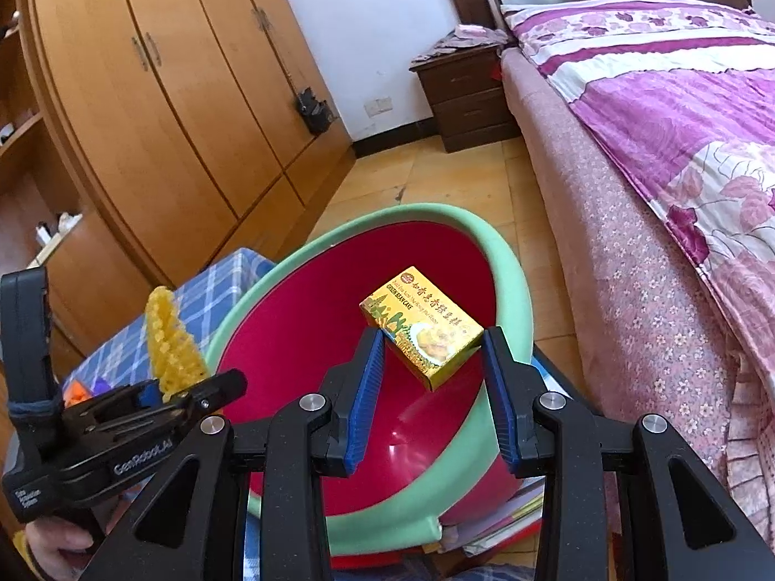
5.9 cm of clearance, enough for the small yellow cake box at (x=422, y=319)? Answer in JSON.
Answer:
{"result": true}
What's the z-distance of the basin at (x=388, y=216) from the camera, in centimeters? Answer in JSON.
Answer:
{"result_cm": 27.4}
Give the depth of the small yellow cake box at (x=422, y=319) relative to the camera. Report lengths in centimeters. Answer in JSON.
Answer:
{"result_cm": 12.0}
